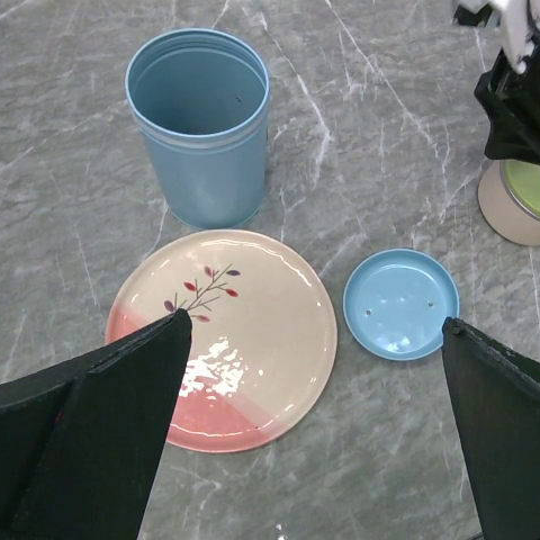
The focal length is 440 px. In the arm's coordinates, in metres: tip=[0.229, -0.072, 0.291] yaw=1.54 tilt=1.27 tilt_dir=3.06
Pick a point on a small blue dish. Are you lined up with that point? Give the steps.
Small blue dish: at (399, 295)
Spot straight below the gripper: (273, 402)
Offset right in the image ≈ 0.122 m
Offset up in the image ≈ 0.110 m
Image right, in the arm's axes = (cos(yaw), sin(yaw)) = (cos(1.54), sin(1.54)) = (0.031, 1.000)
Image up, in the arm's axes = (-sin(yaw), cos(yaw)) = (-1.000, 0.031)
Move = offset right × image right + offset up × image up = 0.122 × (0.031, 1.000) + 0.110 × (-1.000, 0.031) = (-0.106, 0.125) m
Target = tip + move = (0.229, -0.072) + (-0.106, 0.125) = (0.123, 0.053) m
Distance to move = √((-0.106)² + 0.125²) = 0.164 m
Lined up (within 0.02 m)? 0.164 ≥ 0.02, so no
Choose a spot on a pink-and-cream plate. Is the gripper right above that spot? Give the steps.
Pink-and-cream plate: at (258, 304)
Spot straight below the gripper: (273, 402)
Offset right in the image ≈ -0.021 m
Offset up in the image ≈ 0.091 m
Image right, in the arm's axes = (cos(yaw), sin(yaw)) = (cos(1.54), sin(1.54)) = (0.031, 1.000)
Image up, in the arm's axes = (-sin(yaw), cos(yaw)) = (-1.000, 0.031)
Move = offset right × image right + offset up × image up = -0.021 × (0.031, 1.000) + 0.091 × (-1.000, 0.031) = (-0.092, -0.018) m
Target = tip + move = (0.229, -0.072) + (-0.092, -0.018) = (0.137, -0.090) m
Distance to move = √((-0.092)² + (-0.018)²) = 0.094 m
Lined up (within 0.02 m)? 0.094 ≥ 0.02, so no
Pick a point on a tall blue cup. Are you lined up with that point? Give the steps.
Tall blue cup: at (197, 83)
Spot straight below the gripper: (273, 402)
Offset right in the image ≈ -0.091 m
Offset up in the image ≈ 0.264 m
Image right, in the arm's axes = (cos(yaw), sin(yaw)) = (cos(1.54), sin(1.54)) = (0.031, 1.000)
Image up, in the arm's axes = (-sin(yaw), cos(yaw)) = (-1.000, 0.031)
Move = offset right × image right + offset up × image up = -0.091 × (0.031, 1.000) + 0.264 × (-1.000, 0.031) = (-0.267, -0.083) m
Target = tip + move = (0.229, -0.072) + (-0.267, -0.083) = (-0.038, -0.155) m
Distance to move = √((-0.267)² + (-0.083)²) = 0.280 m
Lined up (within 0.02 m)? 0.280 ≥ 0.02, so no
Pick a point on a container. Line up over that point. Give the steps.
Container: at (530, 203)
Spot straight below the gripper: (273, 402)
Offset right in the image ≈ 0.245 m
Offset up in the image ≈ 0.199 m
Image right, in the arm's axes = (cos(yaw), sin(yaw)) = (cos(1.54), sin(1.54)) = (0.031, 1.000)
Image up, in the arm's axes = (-sin(yaw), cos(yaw)) = (-1.000, 0.031)
Move = offset right × image right + offset up × image up = 0.245 × (0.031, 1.000) + 0.199 × (-1.000, 0.031) = (-0.191, 0.251) m
Target = tip + move = (0.229, -0.072) + (-0.191, 0.251) = (0.038, 0.179) m
Distance to move = √((-0.191)² + 0.251²) = 0.315 m
Lined up before moving (within 0.02 m)? 0.315 ≥ 0.02, so no
